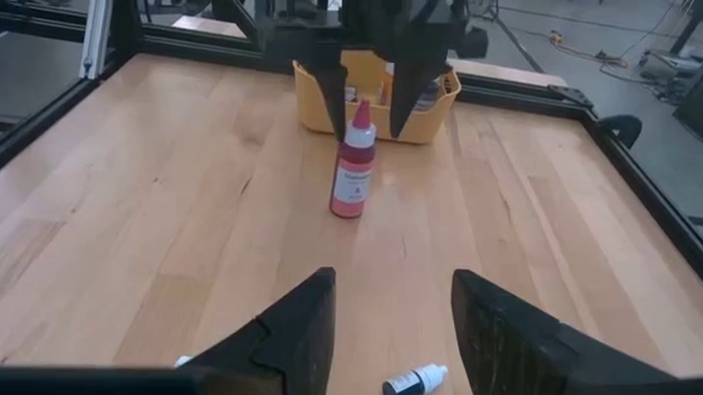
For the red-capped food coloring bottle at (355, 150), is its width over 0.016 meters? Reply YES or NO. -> YES
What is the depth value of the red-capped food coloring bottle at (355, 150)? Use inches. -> Roughly 14.2 inches from the viewpoint.
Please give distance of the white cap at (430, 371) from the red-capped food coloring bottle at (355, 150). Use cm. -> Just about 19.3 centimeters.
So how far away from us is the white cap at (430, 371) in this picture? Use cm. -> The white cap at (430, 371) sits about 28.0 centimeters away.
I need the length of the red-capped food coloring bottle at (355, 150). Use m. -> About 0.113 meters, I think.
